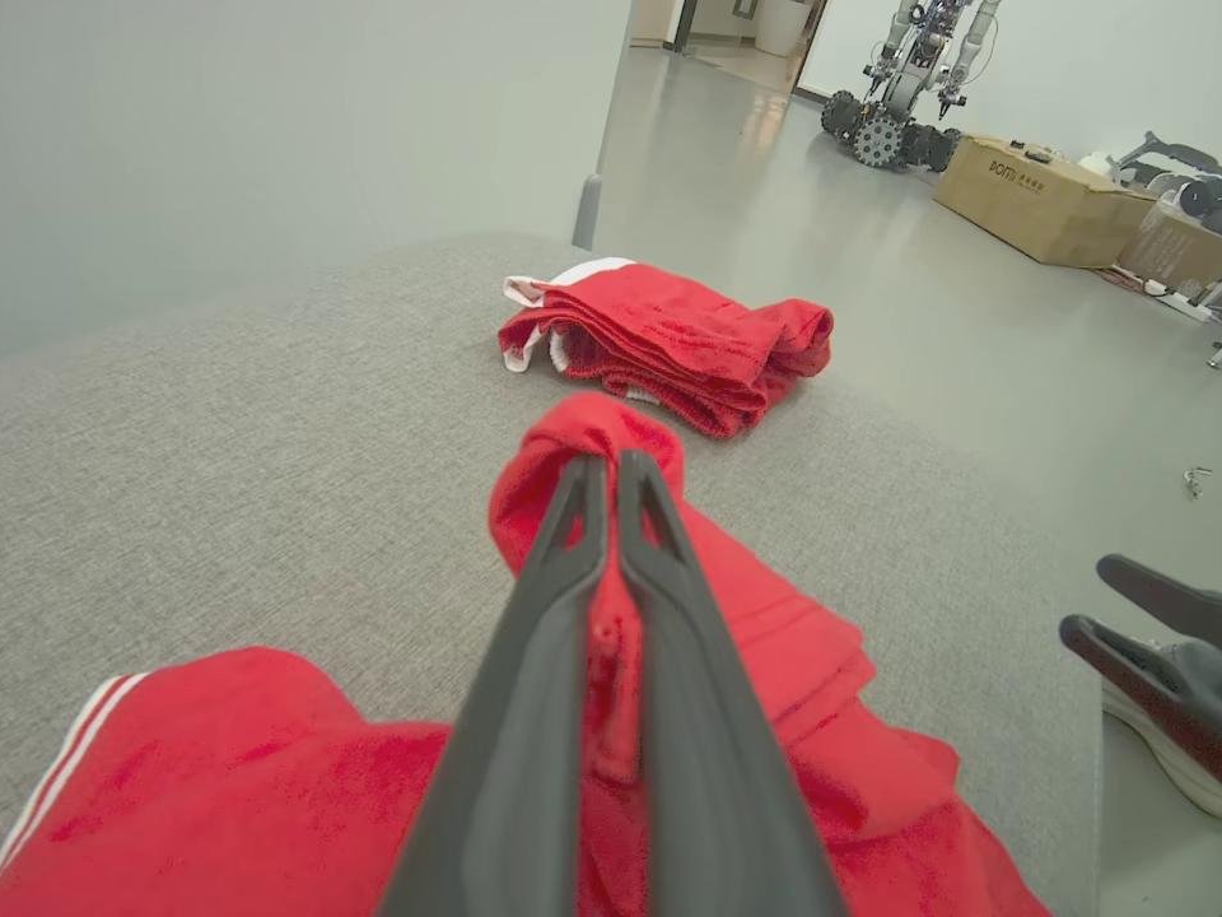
Input: Is the cardboard box located at (1046, 205)'s width bigger than 8 inches? Yes or no?
Output: Yes
Input: Okay, and how long is the cardboard box located at (1046, 205) (inches)? Tell me briefly.
Output: About 27.8 inches, I think.
Input: The cardboard box located at (1046, 205) and the garment located at (639, 329): which is further from the camera? Tell me briefly.
Output: Looks like the cardboard box.
